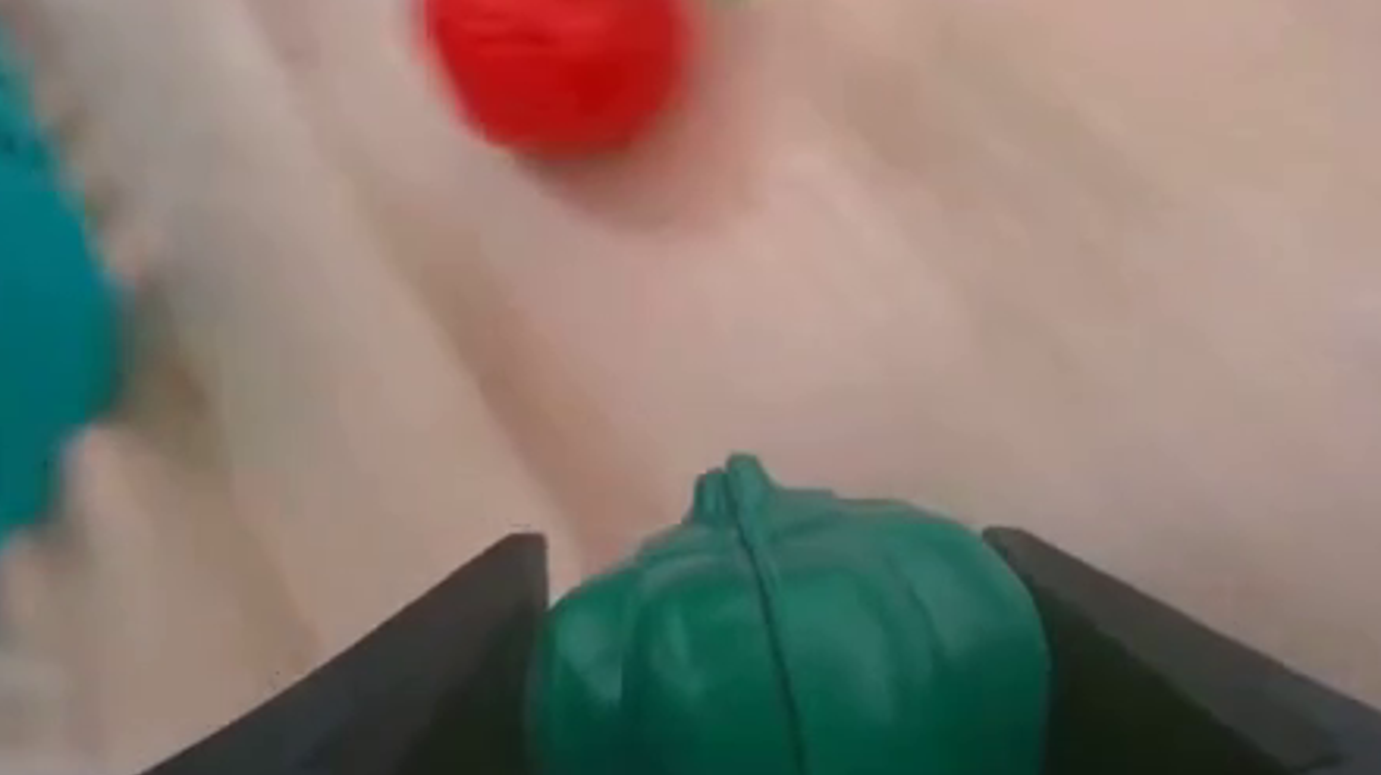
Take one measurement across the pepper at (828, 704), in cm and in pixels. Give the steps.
Actual span ≈ 4.1 cm
Edge pixels: (531, 704), (1046, 704)
Span in the image = 1046 − 531 = 515 px
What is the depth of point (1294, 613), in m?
0.10
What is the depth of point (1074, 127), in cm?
12.2
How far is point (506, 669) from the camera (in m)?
0.08
